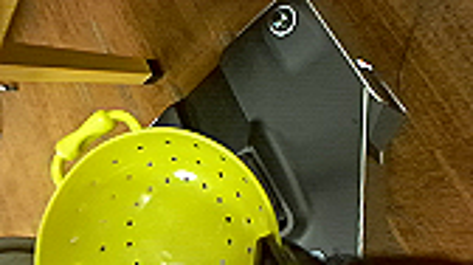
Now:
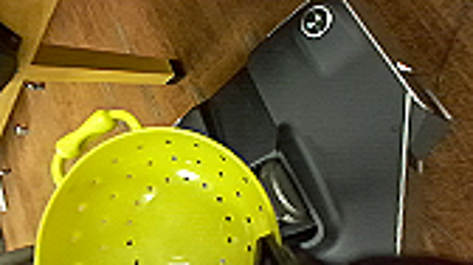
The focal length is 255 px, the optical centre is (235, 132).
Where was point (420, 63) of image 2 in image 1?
[382, 60]
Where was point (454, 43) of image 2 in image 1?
[412, 41]
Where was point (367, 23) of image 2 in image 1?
[330, 24]
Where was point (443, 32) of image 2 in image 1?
[401, 31]
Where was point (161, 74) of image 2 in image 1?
[139, 74]
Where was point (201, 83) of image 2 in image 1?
[178, 82]
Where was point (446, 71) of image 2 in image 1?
[404, 68]
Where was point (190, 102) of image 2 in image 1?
[167, 102]
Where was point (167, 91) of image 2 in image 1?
[145, 91]
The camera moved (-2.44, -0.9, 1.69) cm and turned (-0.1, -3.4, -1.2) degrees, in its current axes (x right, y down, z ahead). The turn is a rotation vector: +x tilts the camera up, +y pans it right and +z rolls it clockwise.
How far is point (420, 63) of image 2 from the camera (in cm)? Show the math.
Match in image 1: (382, 60)
Lens distortion: small
Without the rotation = (382, 60) rotated by (0.1, 3.4, 1.2) degrees = (405, 60)
Disparity in x = 405 - 420 = -15 px
Pixels from centre = 405 - 235 = 170 px
Depth = (focal length * move right - pixels from centre * move ahead) / disparity = (255 * (-2.44) - 170 * 1.69) / (-15) = (-622.2 - 287.3) / (-15) = -909.5 / (-15) = 60.6 cm
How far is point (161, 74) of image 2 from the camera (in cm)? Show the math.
Match in image 1: (139, 74)
Lens distortion: small
Without the rotation = (139, 74) rotated by (0.1, 3.4, 1.2) degrees = (157, 73)
Disparity in x = 157 - 161 = -4 px, too small to triangulate
Estimated depth ≈ 98.2 cm
